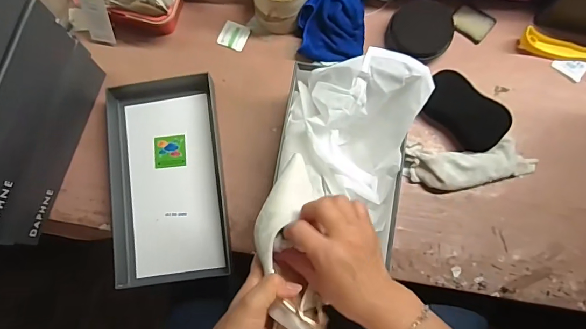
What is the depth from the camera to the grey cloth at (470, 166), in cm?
55.5
